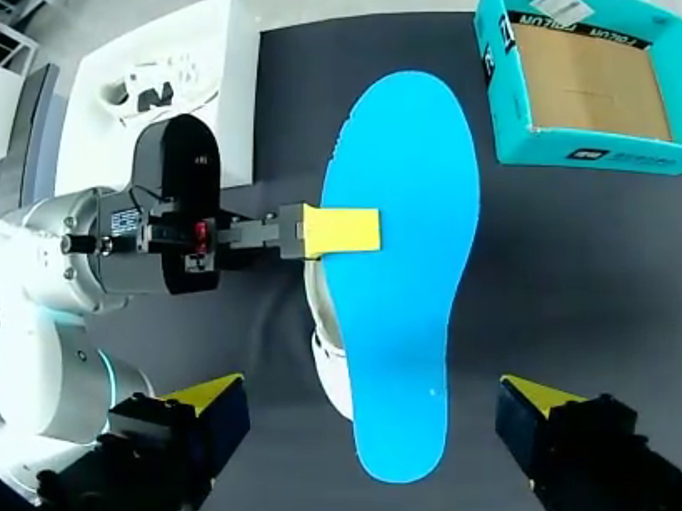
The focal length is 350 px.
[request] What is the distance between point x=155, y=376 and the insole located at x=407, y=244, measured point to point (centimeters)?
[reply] About 62.7 centimeters apart.
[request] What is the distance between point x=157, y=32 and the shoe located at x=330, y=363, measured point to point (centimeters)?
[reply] About 62.8 centimeters apart.
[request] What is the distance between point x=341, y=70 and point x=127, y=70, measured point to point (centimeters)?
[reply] About 39.6 centimeters apart.
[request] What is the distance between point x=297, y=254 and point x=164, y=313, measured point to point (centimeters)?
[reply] About 53.4 centimeters apart.
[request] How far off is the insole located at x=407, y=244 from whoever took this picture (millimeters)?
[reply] It's 184 millimeters away.
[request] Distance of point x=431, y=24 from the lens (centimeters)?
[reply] Its depth is about 51.0 centimeters.
